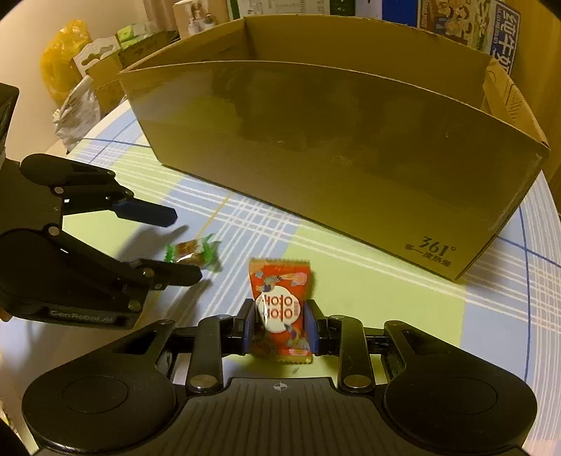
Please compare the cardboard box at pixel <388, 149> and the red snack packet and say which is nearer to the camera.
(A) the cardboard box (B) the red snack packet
A
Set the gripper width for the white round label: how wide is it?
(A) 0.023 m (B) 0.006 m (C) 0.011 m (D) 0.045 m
A
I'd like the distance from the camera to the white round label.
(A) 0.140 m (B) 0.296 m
A
